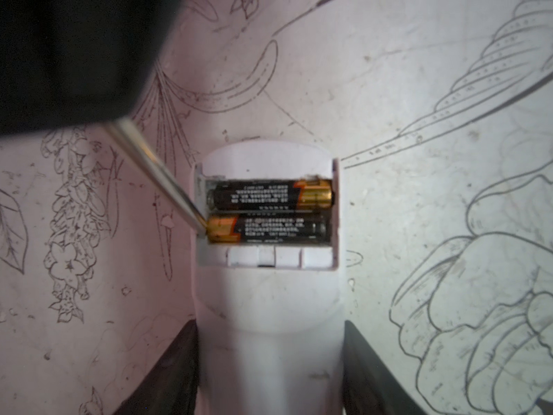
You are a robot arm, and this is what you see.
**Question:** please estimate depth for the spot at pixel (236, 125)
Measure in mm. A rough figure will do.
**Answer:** approx. 96 millimeters

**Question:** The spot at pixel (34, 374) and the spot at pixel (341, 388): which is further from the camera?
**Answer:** the spot at pixel (34, 374)

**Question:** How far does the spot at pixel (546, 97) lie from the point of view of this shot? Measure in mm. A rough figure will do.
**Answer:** approx. 86 millimeters

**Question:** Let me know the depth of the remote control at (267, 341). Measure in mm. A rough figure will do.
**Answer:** approx. 83 millimeters

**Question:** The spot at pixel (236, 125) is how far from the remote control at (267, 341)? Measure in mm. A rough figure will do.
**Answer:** approx. 78 millimeters

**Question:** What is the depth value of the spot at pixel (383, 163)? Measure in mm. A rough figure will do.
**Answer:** approx. 92 millimeters

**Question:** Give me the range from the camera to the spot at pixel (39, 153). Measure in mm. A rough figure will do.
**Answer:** approx. 105 millimeters

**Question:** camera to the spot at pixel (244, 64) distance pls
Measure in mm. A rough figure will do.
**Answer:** approx. 94 millimeters

